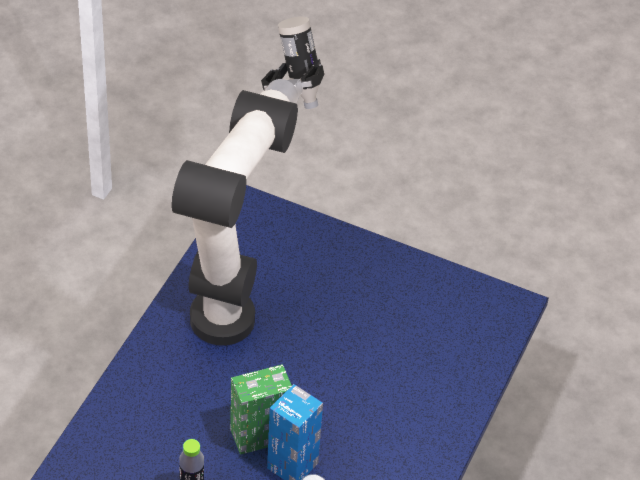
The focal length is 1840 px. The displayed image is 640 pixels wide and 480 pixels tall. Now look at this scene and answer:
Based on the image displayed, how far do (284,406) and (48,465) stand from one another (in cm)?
48.1

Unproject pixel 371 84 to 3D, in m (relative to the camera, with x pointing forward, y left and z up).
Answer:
(5.055, -0.141, 0.427)

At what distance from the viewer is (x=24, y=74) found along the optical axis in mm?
5018

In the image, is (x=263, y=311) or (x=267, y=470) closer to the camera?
(x=267, y=470)

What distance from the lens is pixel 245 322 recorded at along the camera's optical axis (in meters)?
3.68

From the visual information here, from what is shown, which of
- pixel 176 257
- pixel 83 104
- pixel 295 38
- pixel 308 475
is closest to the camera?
pixel 308 475

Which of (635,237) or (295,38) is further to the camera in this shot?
(635,237)

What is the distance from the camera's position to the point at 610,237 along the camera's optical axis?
4.73 meters

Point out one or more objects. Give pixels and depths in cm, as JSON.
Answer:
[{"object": "box", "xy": [255, 406], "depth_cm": 340.8}]

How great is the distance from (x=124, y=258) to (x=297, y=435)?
1.38 metres

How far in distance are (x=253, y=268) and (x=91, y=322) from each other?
0.96 metres

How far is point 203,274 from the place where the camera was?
3.57m

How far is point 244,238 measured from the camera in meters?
3.87

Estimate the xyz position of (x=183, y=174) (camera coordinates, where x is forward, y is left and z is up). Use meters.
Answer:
(3.282, 0.243, 0.117)

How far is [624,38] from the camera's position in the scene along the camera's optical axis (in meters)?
5.23

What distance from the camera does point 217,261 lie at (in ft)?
11.40

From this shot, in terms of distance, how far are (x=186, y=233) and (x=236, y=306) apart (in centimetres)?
104.7

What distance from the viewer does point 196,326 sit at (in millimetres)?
3669
